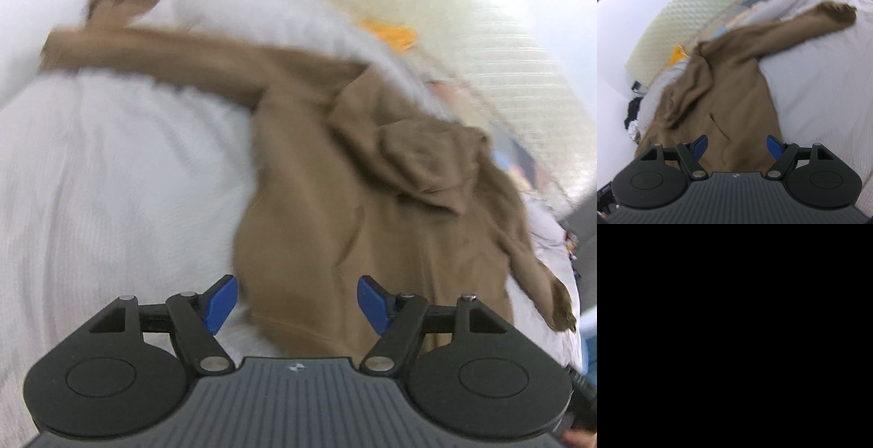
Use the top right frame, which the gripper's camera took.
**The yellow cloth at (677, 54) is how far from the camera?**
About 32 inches

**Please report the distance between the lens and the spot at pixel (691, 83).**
About 18 inches

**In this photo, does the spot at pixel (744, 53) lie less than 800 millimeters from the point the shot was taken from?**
Yes

